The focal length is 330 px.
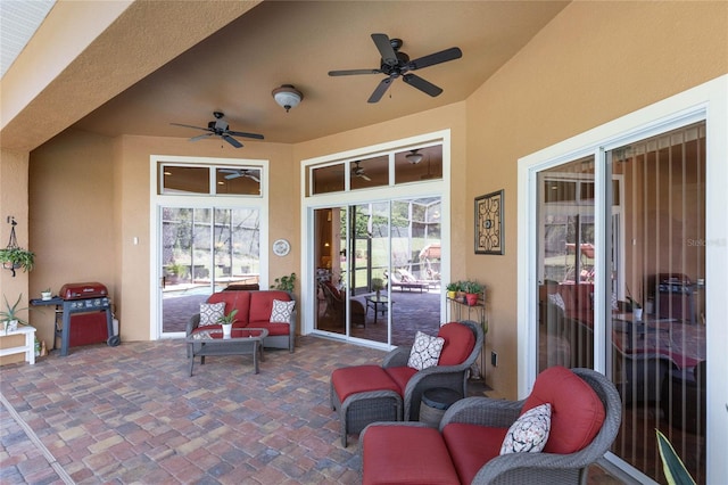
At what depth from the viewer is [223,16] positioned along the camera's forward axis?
217cm

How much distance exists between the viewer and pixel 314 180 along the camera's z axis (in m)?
6.34

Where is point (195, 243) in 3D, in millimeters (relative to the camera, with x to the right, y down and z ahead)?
(-3140, 11, 6223)

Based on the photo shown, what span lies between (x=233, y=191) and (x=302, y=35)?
388cm

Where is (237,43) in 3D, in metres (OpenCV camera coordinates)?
(-1.20, -1.88, 3.18)

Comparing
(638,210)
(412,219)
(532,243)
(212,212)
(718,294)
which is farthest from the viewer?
(212,212)

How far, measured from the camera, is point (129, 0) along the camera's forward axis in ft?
6.59

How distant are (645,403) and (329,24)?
12.3 feet

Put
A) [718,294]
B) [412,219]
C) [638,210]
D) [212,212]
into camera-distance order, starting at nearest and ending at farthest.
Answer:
1. [718,294]
2. [638,210]
3. [412,219]
4. [212,212]

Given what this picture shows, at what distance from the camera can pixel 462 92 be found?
427cm

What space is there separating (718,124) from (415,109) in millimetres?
3520

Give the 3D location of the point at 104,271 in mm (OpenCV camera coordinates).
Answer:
(-4613, 515, 5941)

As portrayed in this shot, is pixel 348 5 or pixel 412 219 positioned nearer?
pixel 348 5

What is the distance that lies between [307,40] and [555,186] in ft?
8.75

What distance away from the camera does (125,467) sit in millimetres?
2494

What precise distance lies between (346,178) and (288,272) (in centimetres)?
209

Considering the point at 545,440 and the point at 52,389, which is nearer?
the point at 545,440

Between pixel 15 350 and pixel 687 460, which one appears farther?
pixel 15 350

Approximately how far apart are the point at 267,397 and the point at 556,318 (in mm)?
3044

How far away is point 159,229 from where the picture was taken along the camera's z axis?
19.8 ft

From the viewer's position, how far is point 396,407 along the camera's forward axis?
9.16ft

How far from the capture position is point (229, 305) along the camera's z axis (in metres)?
5.45

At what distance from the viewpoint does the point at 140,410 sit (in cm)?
335
